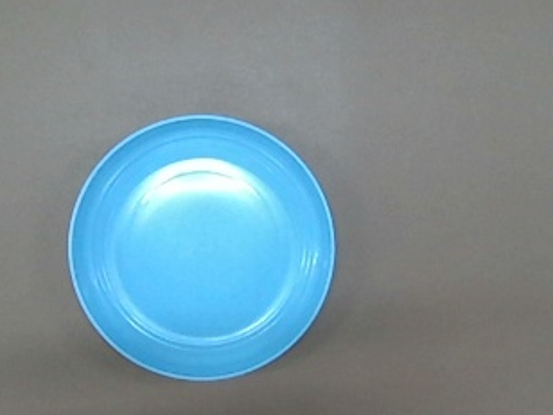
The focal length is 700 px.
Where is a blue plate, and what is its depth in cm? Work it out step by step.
Pixel: (201, 238)
Edge pixels: (69, 247), (333, 247)
Apparent size = 333 - 69 = 264 px
Physical size ~ 19.6 cm
Distance from the camera = focal length * physical size / apparent size = 700 * 19.6 / 264 = 52.0 cm
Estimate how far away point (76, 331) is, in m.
0.542
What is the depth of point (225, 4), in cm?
52.2
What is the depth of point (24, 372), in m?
0.544
